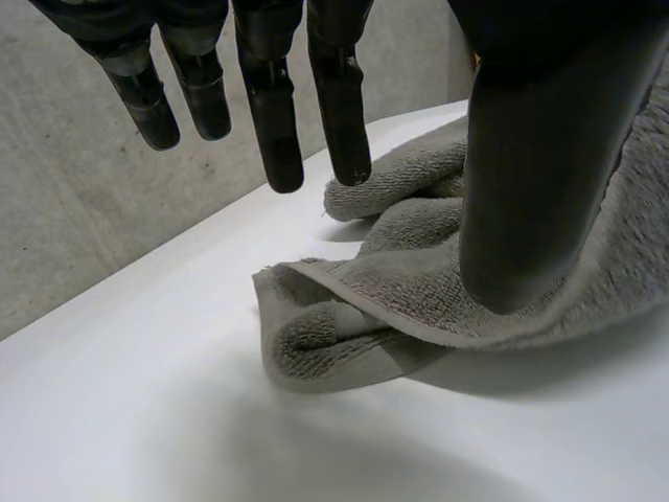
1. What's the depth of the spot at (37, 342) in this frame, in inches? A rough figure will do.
Approximately 18 in
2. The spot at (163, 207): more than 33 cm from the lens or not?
Yes
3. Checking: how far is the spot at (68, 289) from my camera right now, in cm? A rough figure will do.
Approximately 57 cm
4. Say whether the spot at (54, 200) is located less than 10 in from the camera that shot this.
No
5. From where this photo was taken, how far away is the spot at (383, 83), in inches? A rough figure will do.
Approximately 40 in
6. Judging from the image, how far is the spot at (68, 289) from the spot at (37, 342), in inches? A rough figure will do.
Approximately 4 in
